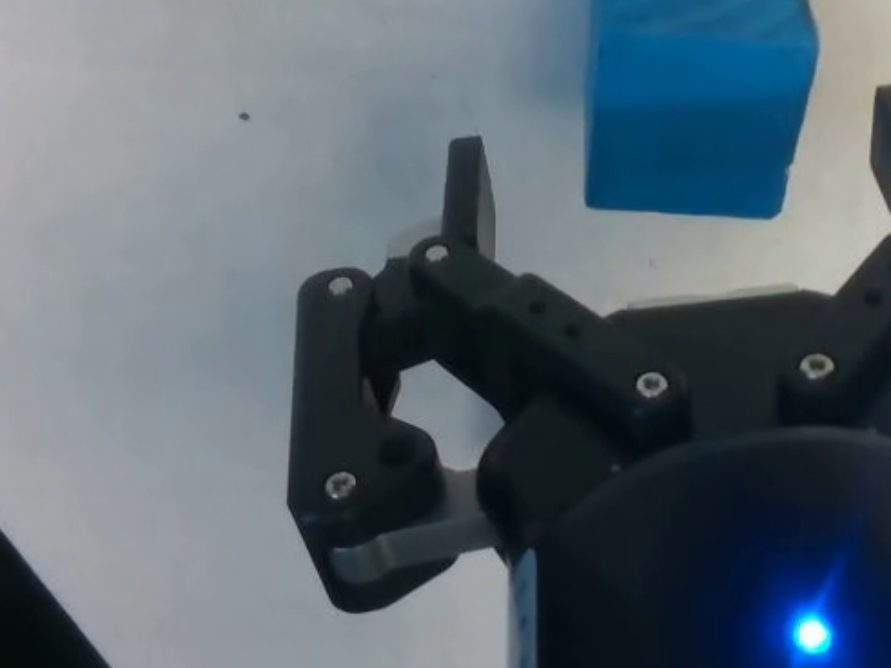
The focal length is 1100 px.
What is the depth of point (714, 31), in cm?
23.9
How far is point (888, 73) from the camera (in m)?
0.30
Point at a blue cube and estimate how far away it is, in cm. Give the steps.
Pixel: (701, 71)
Edges: (590, 68), (811, 81)
Size in pixels = sqrt((811 - 590)**2 + (81 - 68)**2) = 221 px
Physical size ~ 4.8 cm
Depth = focal length * physical size / size in pixels = 1100 * 4.8 / 221 = 23.9 cm
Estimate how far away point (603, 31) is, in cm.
23.8
